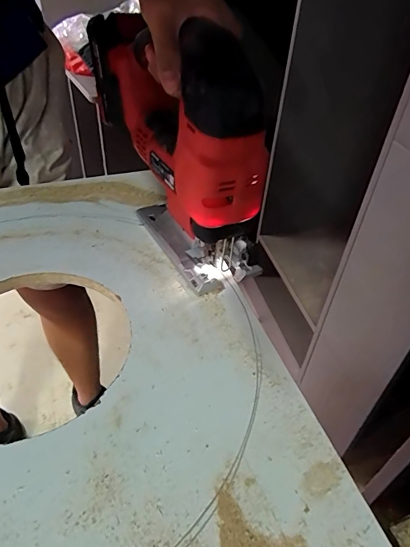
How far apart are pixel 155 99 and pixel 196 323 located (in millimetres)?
238

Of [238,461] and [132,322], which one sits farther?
[132,322]

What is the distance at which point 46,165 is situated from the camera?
58.1cm

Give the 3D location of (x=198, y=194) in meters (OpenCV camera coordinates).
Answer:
(-0.005, -0.066, 0.330)

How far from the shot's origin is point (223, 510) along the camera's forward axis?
0.243m

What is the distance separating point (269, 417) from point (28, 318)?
4.024 ft

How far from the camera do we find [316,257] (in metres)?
1.213

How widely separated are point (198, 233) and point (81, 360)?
2.151 feet

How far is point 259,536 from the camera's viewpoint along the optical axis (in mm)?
234

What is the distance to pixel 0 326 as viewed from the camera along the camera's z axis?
128.2 centimetres

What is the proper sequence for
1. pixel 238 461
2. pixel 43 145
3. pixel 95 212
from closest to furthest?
pixel 238 461 < pixel 95 212 < pixel 43 145

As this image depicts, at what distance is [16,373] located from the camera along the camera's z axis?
1.184 metres

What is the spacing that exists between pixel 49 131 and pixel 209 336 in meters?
0.406

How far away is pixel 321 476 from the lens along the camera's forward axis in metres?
0.261

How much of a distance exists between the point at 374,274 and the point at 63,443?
69.5 centimetres

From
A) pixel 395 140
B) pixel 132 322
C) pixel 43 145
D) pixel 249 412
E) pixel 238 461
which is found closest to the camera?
pixel 238 461

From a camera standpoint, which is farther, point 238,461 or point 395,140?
point 395,140

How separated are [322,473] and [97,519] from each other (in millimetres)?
146

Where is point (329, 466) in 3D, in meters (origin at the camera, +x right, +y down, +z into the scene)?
(0.084, 0.131, 0.266)

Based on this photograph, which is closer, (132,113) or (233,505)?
(233,505)

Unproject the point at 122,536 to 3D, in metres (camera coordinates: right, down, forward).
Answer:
(-0.048, 0.154, 0.230)

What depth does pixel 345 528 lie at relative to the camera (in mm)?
239

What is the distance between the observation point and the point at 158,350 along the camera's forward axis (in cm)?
33.1
